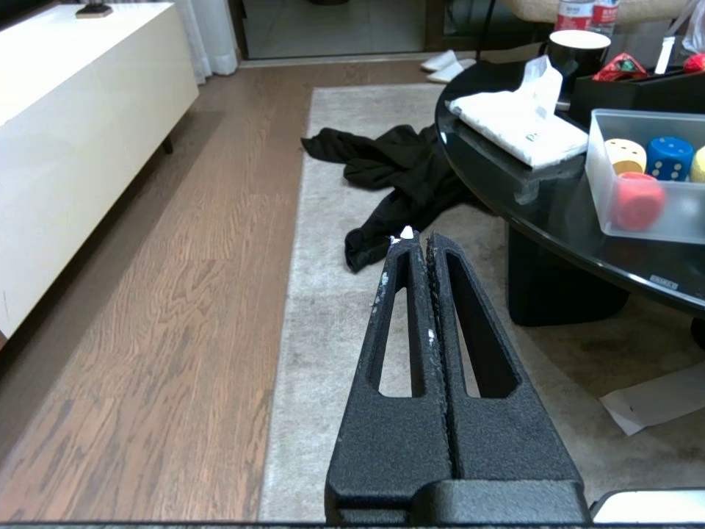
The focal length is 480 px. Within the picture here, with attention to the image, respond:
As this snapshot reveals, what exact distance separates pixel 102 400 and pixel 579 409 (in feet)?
2.807

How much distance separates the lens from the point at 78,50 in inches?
45.28

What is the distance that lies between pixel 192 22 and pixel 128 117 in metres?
0.959

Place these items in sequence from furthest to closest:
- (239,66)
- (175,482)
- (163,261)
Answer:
(239,66) → (163,261) → (175,482)

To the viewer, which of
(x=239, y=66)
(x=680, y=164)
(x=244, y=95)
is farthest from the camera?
(x=239, y=66)

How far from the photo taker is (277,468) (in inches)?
30.54

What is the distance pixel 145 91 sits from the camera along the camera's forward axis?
1.359 metres

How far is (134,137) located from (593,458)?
1.288m

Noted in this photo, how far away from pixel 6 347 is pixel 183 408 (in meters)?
0.434

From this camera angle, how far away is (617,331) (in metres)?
0.919

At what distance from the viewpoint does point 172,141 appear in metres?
1.690

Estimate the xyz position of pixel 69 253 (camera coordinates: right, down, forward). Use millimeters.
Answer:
(-594, -24, 1043)

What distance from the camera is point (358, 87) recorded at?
198.4 cm

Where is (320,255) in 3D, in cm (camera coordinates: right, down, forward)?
(-7.7, -2.2, 117.6)

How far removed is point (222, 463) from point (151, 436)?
0.470 ft

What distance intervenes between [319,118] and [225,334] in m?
1.035

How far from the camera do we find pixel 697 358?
85.5 centimetres

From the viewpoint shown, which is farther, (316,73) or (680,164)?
(316,73)

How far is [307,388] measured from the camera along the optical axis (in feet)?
2.905

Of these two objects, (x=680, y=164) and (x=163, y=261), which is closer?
(x=680, y=164)

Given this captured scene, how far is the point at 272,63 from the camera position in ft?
7.431

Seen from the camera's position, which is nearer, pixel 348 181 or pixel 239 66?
pixel 348 181

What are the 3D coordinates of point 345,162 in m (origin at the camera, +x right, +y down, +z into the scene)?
(-0.021, -0.319, 1.514)
